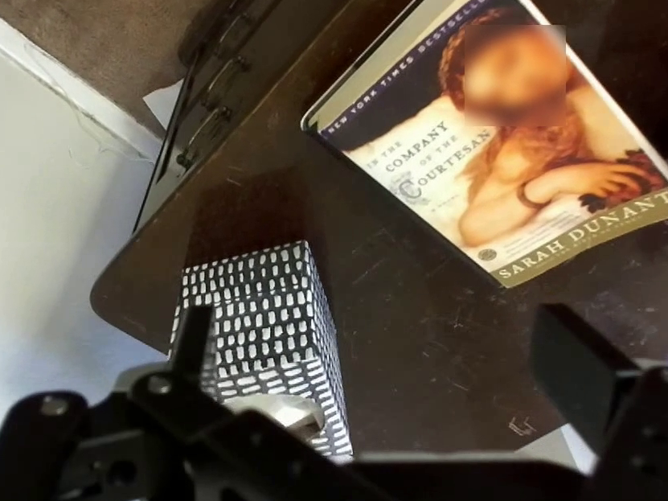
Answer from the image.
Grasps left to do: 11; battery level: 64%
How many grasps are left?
There are 11 grasps left to do.
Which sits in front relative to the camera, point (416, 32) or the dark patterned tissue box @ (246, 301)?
Point (416, 32)
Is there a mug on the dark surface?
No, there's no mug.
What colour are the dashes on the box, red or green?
White
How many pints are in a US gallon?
8 pints
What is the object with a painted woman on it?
A paperback book
